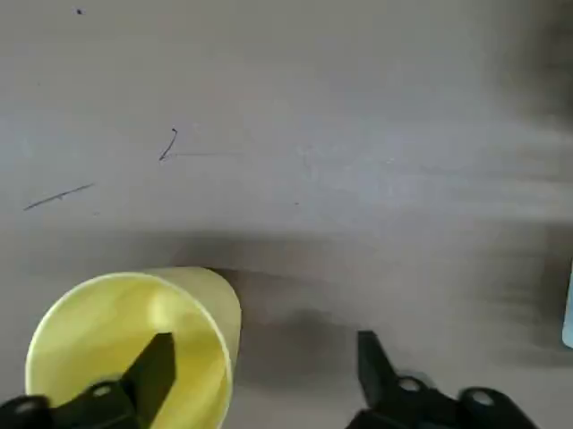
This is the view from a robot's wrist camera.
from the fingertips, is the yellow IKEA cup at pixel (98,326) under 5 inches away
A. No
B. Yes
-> B
